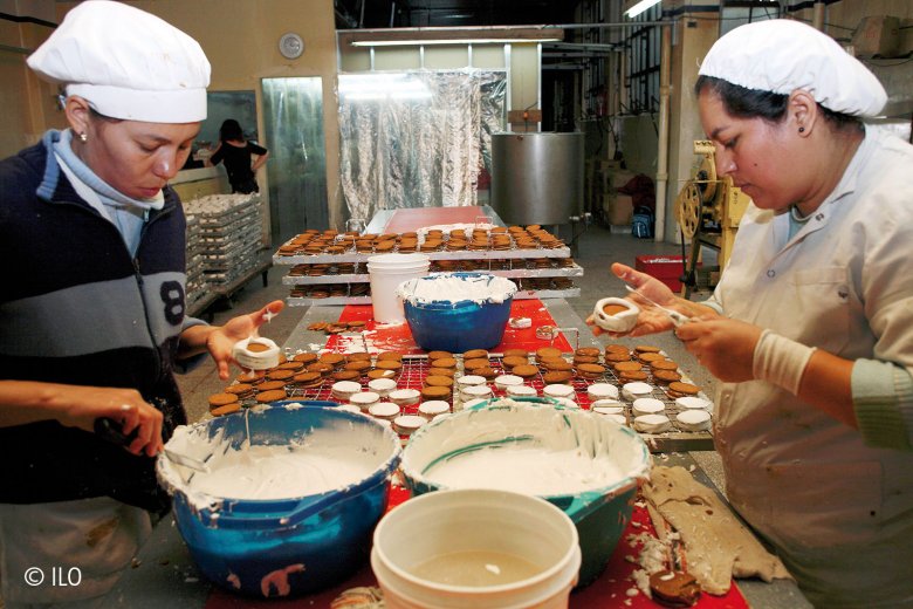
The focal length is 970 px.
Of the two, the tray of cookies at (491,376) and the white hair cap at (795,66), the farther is the tray of cookies.
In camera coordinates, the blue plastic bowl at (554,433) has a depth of 1.37 m.
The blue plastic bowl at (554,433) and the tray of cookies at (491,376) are 0.48 m apart.
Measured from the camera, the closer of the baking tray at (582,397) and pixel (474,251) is the baking tray at (582,397).
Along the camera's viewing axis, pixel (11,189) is 1.33 m out.
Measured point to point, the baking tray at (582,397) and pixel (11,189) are 0.99 m apart.
